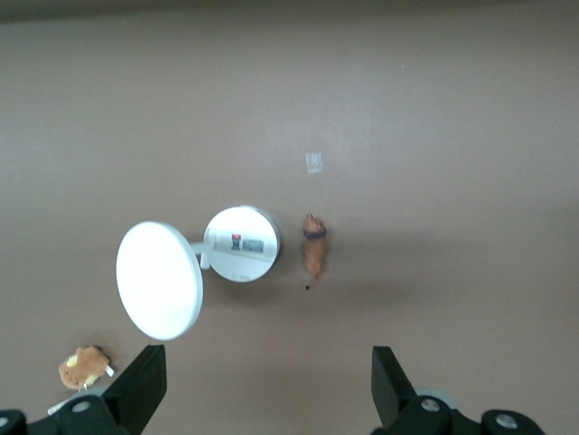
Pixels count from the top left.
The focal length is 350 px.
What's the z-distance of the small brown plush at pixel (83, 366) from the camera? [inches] In camera coordinates, the small brown plush at pixel (83, 366) has a depth of 24 inches.
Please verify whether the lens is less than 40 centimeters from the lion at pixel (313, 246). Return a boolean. false
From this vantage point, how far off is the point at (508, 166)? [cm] The point at (508, 166) appears at a camera distance of 52 centimeters.
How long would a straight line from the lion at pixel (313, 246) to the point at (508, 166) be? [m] distance from the lion at pixel (313, 246) to the point at (508, 166) is roughly 0.32 meters
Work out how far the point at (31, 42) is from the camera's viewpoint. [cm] From where the picture was taken, the point at (31, 42) is about 58 centimeters away.
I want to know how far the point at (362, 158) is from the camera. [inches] In camera coordinates, the point at (362, 158) has a depth of 21 inches.
